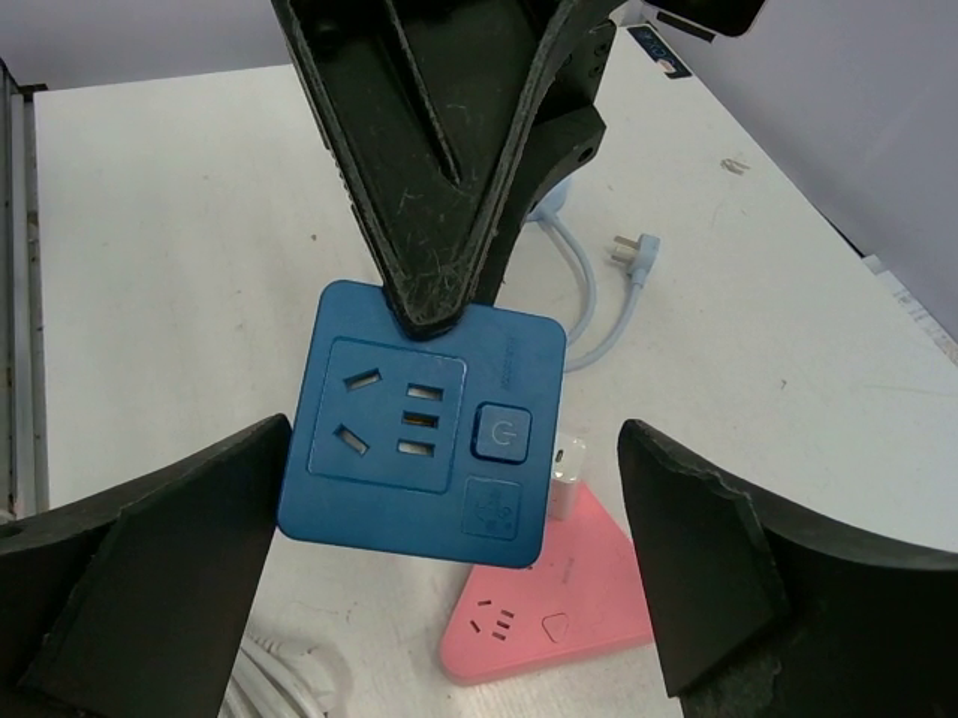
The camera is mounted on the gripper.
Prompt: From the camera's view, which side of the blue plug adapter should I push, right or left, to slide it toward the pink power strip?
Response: left

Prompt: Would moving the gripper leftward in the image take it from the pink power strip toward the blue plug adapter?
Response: yes

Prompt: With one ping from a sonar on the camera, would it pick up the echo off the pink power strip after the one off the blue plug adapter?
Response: yes

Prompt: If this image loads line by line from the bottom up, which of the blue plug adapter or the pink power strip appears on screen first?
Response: the pink power strip

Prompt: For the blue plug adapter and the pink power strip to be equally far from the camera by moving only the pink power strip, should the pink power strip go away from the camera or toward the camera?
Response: toward the camera

